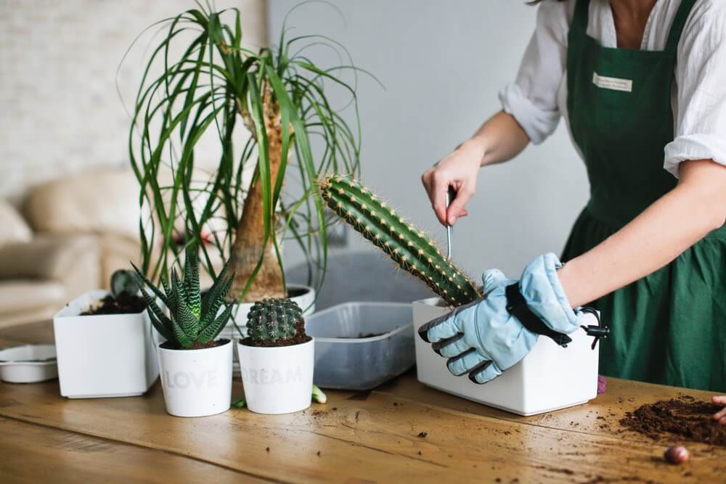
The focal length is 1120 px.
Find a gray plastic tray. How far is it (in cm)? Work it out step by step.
Pixel: (357, 350)
Edges: (315, 356), (412, 330)
Size in pixels = √((412 − 315)² + (356 − 330)²) = 100 px
Actual size ≈ 15.4 cm
Depth = focal length × actual size ÷ size in pixels = 1120 × 15.4 ÷ 100 = 172.5 cm
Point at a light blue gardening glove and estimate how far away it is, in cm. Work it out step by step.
Pixel: (498, 326)
Edges: (441, 355), (562, 288)
Size in pixels = √((562 − 441)² + (355 − 288)²) = 138 px
Actual size ≈ 18.3 cm
Depth = focal length × actual size ÷ size in pixels = 1120 × 18.3 ÷ 138 = 148.5 cm
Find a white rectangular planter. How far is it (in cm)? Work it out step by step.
Pixel: (520, 380)
Edges: (416, 357), (596, 383)
Size in pixels = √((596 − 416)² + (383 − 357)²) = 182 px
Actual size ≈ 25.2 cm
Depth = focal length × actual size ÷ size in pixels = 1120 × 25.2 ÷ 182 = 155.1 cm
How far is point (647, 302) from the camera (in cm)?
183.8
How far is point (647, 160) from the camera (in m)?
1.822
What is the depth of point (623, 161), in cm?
185.2
